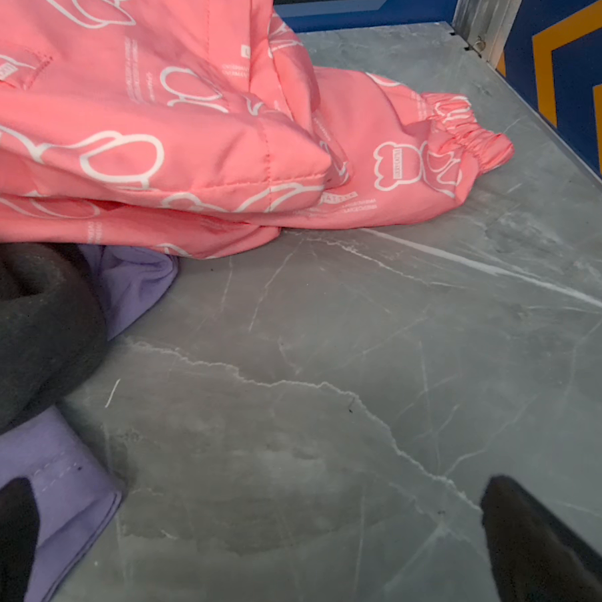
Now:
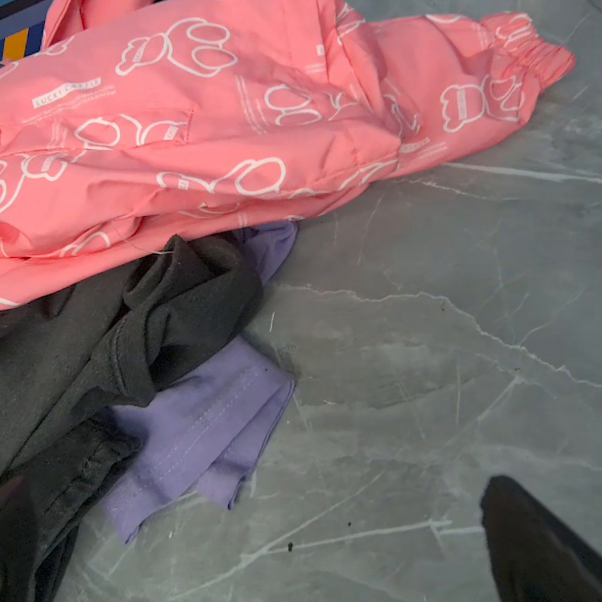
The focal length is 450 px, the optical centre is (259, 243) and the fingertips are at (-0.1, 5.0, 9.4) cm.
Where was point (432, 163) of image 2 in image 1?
[356, 223]
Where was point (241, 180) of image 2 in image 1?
[93, 156]
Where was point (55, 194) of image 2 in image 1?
out of view
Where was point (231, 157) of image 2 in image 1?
[85, 123]
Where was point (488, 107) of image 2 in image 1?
[425, 173]
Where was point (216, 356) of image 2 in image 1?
[8, 434]
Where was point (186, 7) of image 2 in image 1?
out of view
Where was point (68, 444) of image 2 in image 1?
out of view
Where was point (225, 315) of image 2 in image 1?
[19, 366]
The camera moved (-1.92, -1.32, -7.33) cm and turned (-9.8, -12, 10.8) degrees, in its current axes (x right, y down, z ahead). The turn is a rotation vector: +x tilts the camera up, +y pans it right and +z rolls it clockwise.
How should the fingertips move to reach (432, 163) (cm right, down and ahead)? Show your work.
Match in image 1: (356, 223)
Lens distortion: small, but non-square pixels can throw off triangulation
Depth by eye ≈ 27.7 cm
Right of the camera ≈ 10.6 cm
Down from the camera ≈ -4.6 cm
From the fingertips = (right, down, depth) - fingertips = (10.6, -4.6, 27.7) - (-0.1, 5.0, 9.4) = (10.7, -9.6, 18.3) cm
Between the fingers? no
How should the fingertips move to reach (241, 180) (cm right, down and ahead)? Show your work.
Match in image 1: (93, 156)
Lens distortion: small
Without the rotation = (93, 156) rotated by (9.8, 12, -10.8) degrees = (169, 105)
Parallax in y = 105 - 180 = -75 px
Pixels from centre = 105 - 243 = -138 px
Depth = (focal length * move down - pixels from centre * move ahead) / parallax = (450 * (-1.32) - (-138) * (-7.33)) / (-75) = (-594 - 1011.54) / (-75) = -1605.54 / (-75) = 21.4 cm
Right of the camera ≈ -0.9 cm
Down from the camera ≈ -2.8 cm
From the fingertips = (right, down, depth) - fingertips = (-0.9, -2.8, 21.4) - (-0.1, 5.0, 9.4) = (-0.8, -7.8, 12.0) cm
Between the fingers? no
